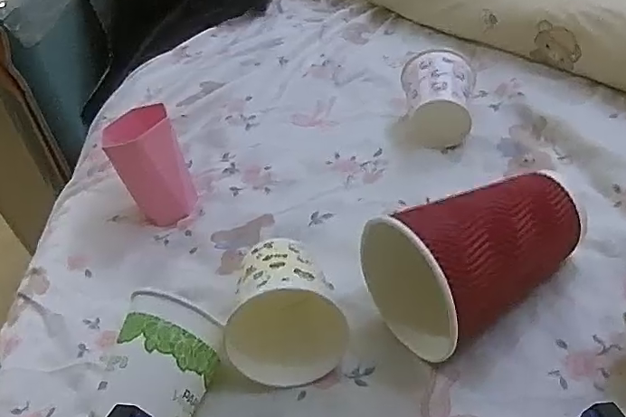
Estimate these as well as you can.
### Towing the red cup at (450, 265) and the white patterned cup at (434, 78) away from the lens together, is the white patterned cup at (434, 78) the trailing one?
no

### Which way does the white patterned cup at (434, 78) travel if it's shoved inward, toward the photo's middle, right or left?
left

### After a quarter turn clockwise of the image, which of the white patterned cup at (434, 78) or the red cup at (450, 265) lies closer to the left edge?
the red cup

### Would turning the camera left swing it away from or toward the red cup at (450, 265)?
away from

